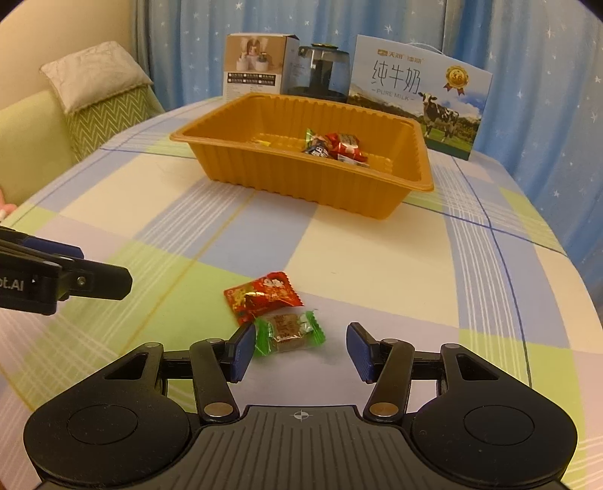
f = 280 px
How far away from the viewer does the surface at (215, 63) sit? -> The surface at (215, 63) has a depth from the camera of 95.6 cm.
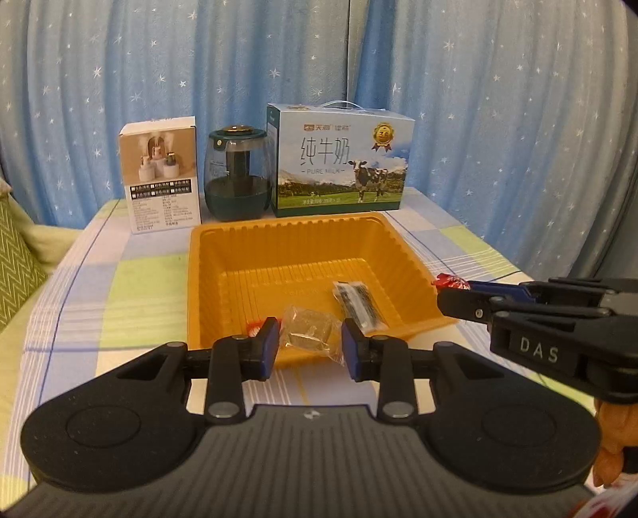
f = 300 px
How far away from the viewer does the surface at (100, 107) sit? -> The surface at (100, 107) has a depth from the camera of 65.2 cm.
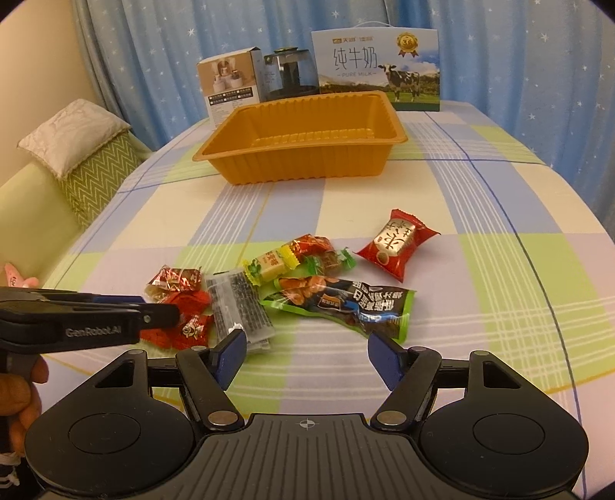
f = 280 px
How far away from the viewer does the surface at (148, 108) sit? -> The surface at (148, 108) has a depth from the camera of 113.2 cm.
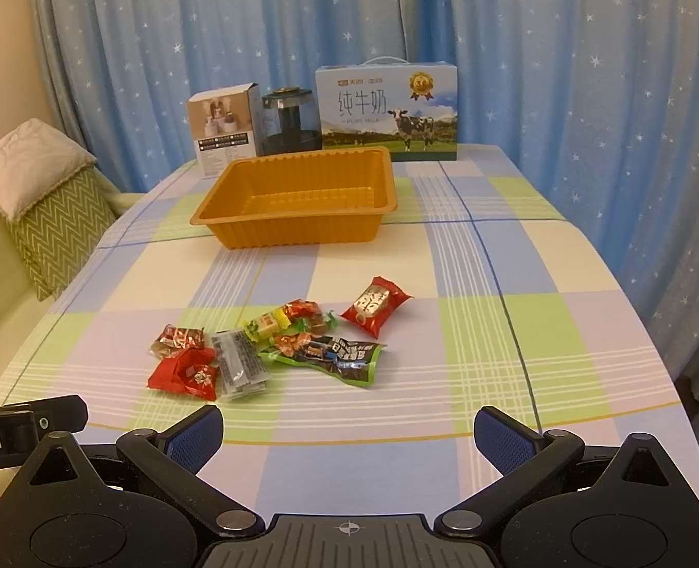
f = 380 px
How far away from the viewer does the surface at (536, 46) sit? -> The surface at (536, 46) has a depth from the camera of 69.9 cm.
